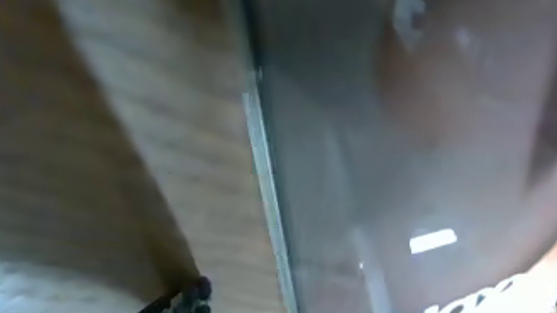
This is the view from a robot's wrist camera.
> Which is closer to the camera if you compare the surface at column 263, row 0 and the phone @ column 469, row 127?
the surface at column 263, row 0
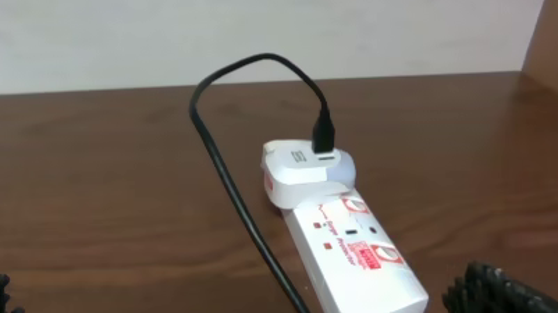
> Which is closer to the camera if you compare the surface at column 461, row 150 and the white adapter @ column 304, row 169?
the white adapter @ column 304, row 169
